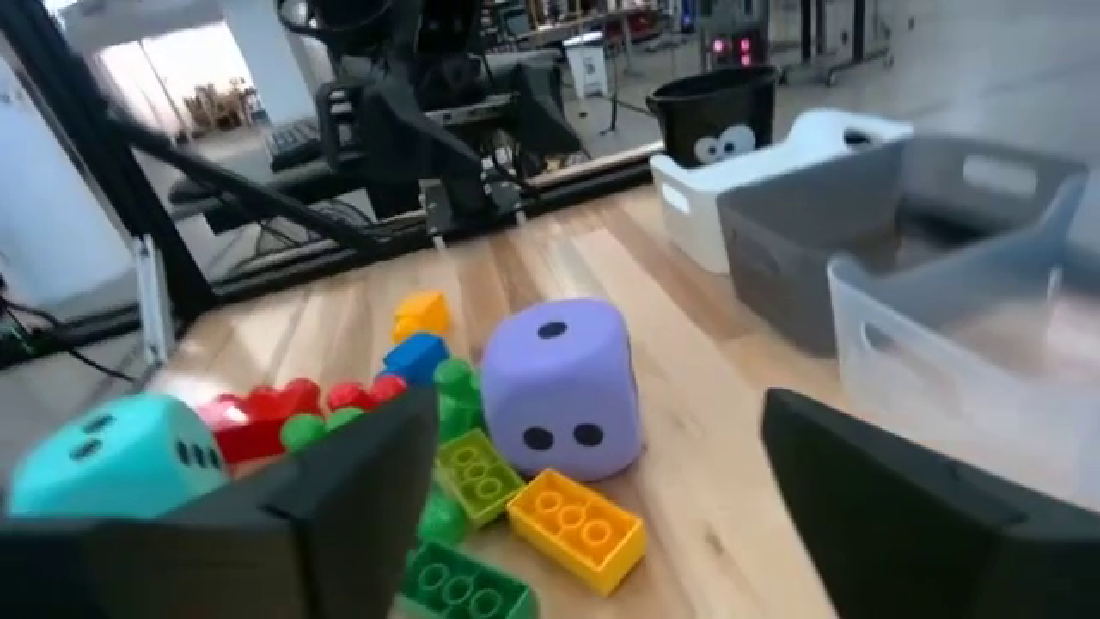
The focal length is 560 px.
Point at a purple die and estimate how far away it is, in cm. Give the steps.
Position in the image: (559, 389)
Edges: (483, 401), (635, 384)
Size in pixels = √((635 − 483)² + (401 − 384)²) = 153 px
True size ≈ 8.1 cm
Depth = focal length × true size ÷ size in pixels = 560 × 8.1 ÷ 153 = 29.6 cm
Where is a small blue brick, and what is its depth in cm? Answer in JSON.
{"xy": [415, 358], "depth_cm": 41.8}
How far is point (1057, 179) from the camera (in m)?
0.360
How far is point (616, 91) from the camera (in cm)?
453.3
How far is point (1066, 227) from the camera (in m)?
0.338
